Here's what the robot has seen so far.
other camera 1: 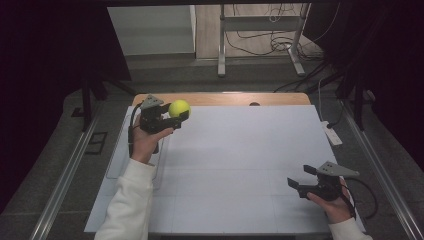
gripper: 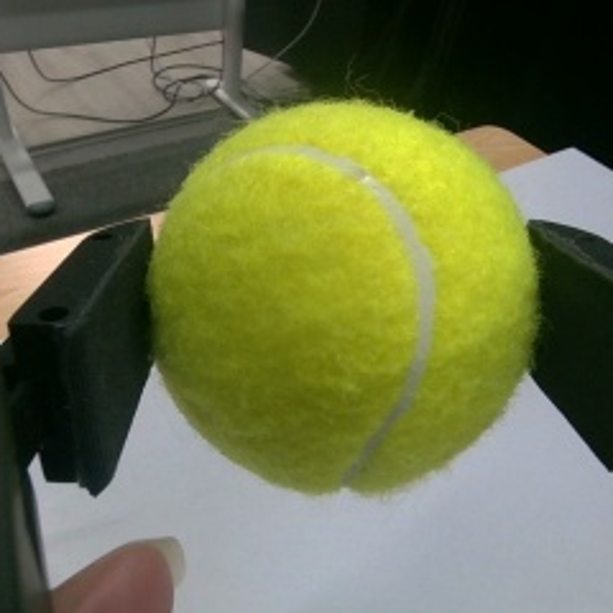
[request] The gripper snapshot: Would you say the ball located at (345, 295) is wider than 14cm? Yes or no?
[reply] no
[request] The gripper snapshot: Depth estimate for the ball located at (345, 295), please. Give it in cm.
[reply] approximately 8.1cm
